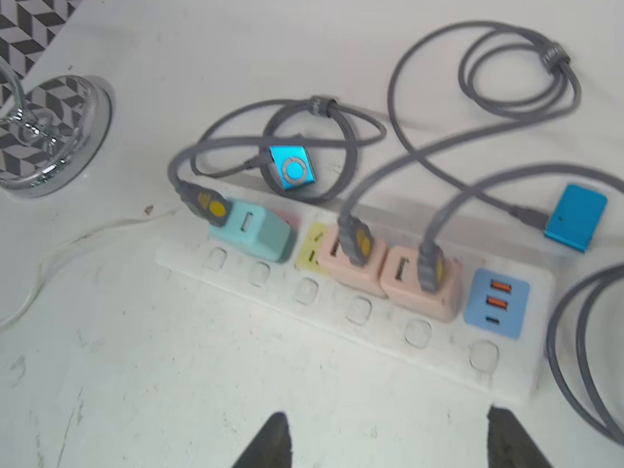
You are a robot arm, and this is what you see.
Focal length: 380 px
Q: How much more forward travel do the fingers need to be level with the white power strip located at 362,314? Answer in a sentence.
A: To be level with the white power strip located at 362,314, the gripper must still advance 0.140 metres.
Q: Still short of the pink charger located at 419,280 after the jaws advance 0.2 metres straight ahead?
A: No.
Q: Is the pink charger located at 419,280 leftward or rightward of the gripper? Answer in a sentence.
A: To reach the pink charger located at 419,280, the hand has to go right.
Q: To get my fingers lined up with the white power strip located at 362,314, which way and how far do I move sideways? Answer in a sentence.
A: The sideways correction needed to align the end effector with the white power strip located at 362,314 is 0.007 metres to the left.
